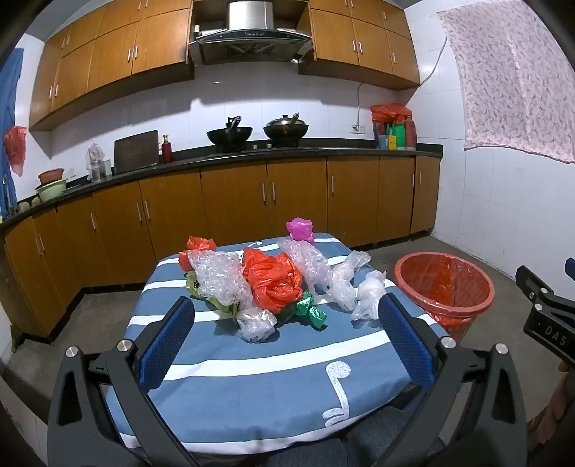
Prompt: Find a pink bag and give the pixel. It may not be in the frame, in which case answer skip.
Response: (300, 230)

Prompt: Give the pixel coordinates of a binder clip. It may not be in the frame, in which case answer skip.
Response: skip

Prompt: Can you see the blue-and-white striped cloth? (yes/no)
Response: Yes.

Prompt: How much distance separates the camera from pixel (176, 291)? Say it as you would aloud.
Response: Forty-five centimetres.

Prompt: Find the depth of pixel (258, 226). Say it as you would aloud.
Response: One hundred thirty-three centimetres.

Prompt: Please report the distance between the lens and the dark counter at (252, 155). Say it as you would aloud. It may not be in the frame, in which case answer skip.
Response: One hundred seventeen centimetres.

